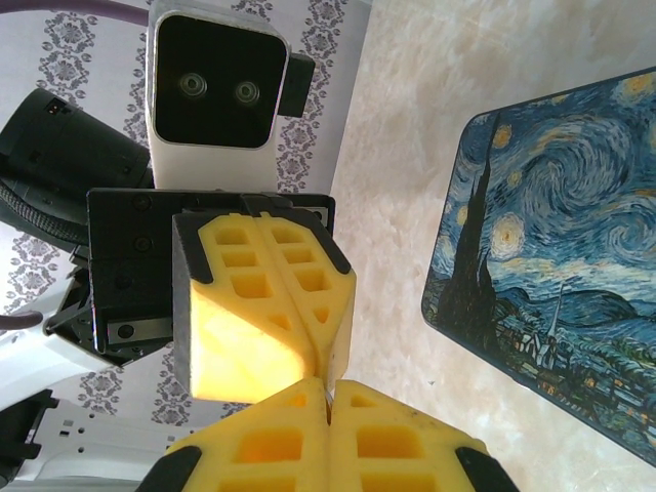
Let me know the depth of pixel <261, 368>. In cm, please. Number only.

10.1

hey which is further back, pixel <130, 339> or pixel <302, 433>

pixel <130, 339>

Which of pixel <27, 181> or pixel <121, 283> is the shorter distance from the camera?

pixel <121, 283>

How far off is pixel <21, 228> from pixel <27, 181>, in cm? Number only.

3.9

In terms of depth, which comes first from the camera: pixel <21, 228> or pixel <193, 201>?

pixel <193, 201>

